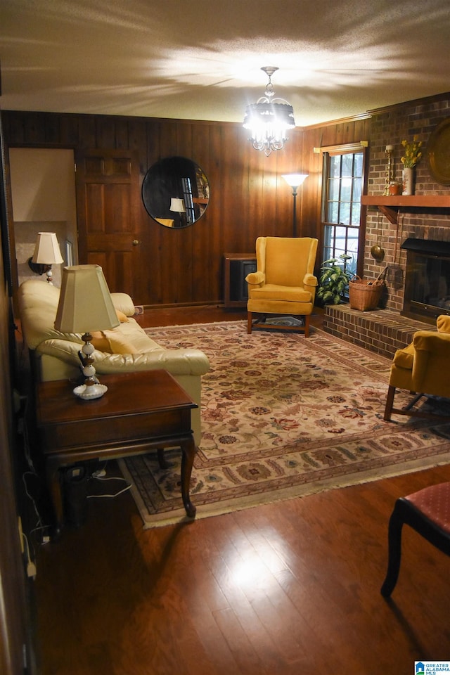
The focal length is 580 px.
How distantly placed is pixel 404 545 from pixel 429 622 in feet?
1.67

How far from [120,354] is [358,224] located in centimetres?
467

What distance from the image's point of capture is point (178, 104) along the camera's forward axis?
242 inches

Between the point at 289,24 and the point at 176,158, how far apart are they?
434 cm

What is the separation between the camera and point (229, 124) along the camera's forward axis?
755 centimetres

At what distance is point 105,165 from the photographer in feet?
23.1

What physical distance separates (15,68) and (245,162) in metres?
3.91

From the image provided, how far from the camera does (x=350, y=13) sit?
2.98 m

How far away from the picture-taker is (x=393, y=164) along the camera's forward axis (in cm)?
627

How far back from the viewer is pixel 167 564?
249cm

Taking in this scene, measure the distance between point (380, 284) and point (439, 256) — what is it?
83 centimetres

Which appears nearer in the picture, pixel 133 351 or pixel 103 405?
pixel 103 405

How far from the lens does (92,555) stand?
8.33 feet

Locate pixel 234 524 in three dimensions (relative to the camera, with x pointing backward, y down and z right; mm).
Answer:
(-2797, 906, 46)

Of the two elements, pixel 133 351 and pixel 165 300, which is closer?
pixel 133 351

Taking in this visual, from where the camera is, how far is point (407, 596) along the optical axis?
231 cm

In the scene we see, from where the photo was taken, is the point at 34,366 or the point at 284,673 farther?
the point at 34,366

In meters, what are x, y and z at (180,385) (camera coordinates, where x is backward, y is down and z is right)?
(-3.00, 0.25, -0.23)

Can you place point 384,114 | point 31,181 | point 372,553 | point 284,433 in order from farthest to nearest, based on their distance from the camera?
1. point 31,181
2. point 384,114
3. point 284,433
4. point 372,553

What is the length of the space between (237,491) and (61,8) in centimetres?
265

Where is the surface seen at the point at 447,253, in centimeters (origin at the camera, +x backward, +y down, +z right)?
(-552, -80, 213)

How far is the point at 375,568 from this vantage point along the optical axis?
248cm

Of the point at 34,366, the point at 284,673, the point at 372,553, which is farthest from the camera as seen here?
the point at 34,366
